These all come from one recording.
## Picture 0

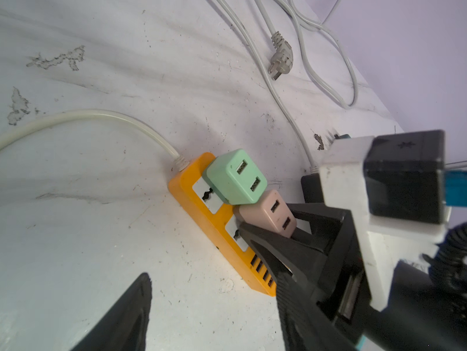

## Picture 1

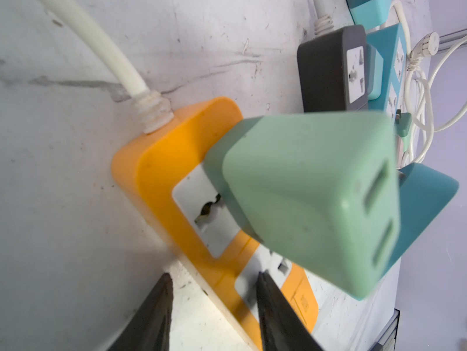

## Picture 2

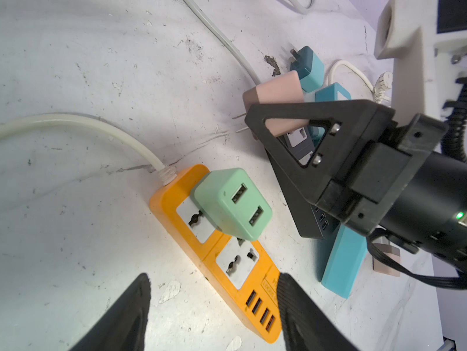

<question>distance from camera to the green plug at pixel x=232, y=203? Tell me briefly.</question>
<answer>The depth is 11.4 centimetres.</answer>
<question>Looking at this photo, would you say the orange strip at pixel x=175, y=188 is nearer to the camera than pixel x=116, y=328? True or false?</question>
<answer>false</answer>
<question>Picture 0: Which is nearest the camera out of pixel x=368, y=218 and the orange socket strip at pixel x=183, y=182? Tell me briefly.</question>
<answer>The nearer one is pixel x=368, y=218.</answer>
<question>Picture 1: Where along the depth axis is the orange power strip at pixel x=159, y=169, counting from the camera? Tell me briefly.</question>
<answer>The camera is 5.9 centimetres from the orange power strip at pixel x=159, y=169.</answer>
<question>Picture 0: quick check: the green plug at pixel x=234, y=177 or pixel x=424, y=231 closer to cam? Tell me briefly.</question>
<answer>The nearer one is pixel x=424, y=231.</answer>
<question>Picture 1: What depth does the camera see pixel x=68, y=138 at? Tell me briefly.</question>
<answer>I'd say 6.6 centimetres.</answer>
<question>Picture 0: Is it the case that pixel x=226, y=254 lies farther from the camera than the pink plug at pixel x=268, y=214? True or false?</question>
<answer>true</answer>
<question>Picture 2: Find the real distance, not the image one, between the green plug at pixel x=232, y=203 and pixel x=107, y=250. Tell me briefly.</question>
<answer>Best guess: 10.1 centimetres.</answer>
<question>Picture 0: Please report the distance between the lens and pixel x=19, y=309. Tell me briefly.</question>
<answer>Its depth is about 12.5 centimetres.</answer>
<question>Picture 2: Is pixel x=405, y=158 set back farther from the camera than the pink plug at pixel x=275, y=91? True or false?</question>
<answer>false</answer>
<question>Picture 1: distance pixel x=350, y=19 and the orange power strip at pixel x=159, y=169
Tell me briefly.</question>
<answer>~25.9 centimetres</answer>
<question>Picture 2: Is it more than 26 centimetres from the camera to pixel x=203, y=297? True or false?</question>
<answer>false</answer>
